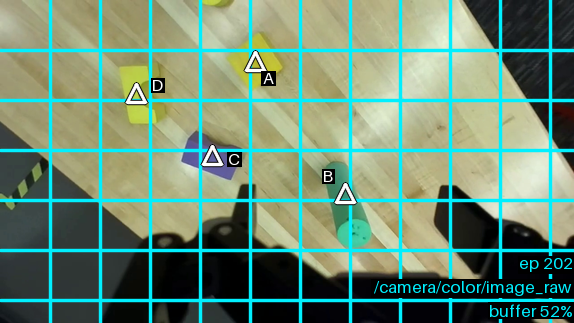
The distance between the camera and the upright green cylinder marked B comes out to 16.1 inches.
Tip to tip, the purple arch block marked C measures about 3.0 inches.
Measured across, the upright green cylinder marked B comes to 1.4 inches.
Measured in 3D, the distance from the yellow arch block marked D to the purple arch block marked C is 4.9 inches.
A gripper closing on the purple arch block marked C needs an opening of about 1.8 inches.
